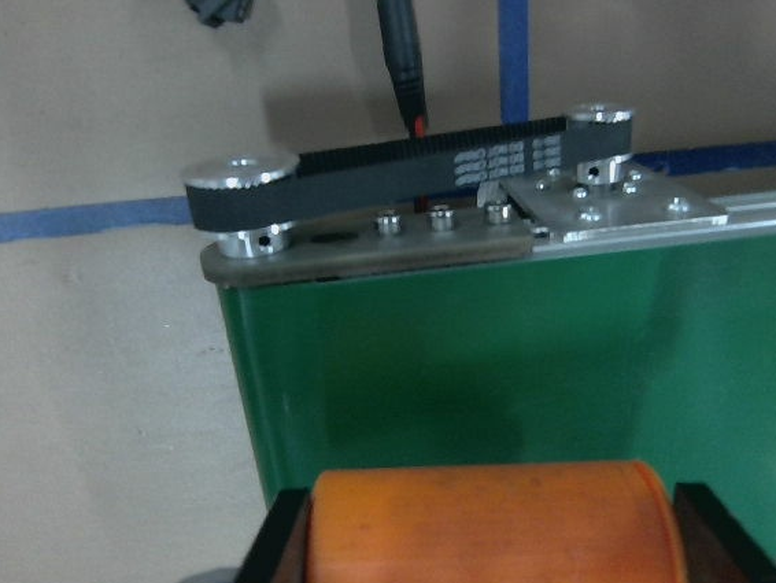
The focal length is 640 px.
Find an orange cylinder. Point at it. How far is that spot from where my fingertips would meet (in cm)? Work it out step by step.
Where the fingertips would meet: pixel (487, 504), depth ≈ 16.0 cm
Orange cylinder: pixel (542, 534), depth ≈ 13.3 cm
Ahead = object depth − fingertip depth = 13.3 − 16.0 = -2.7 cm
Right of the fingertips ≈ 0.9 cm
Down from the fingertips ≈ -0.4 cm
Distance = √(ahead² + right² + down²) = √((-2.7)² + 0.9² + (-0.4)²) = 2.9 cm
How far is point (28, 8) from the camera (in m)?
0.185
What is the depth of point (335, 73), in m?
0.204
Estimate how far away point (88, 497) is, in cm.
25.5
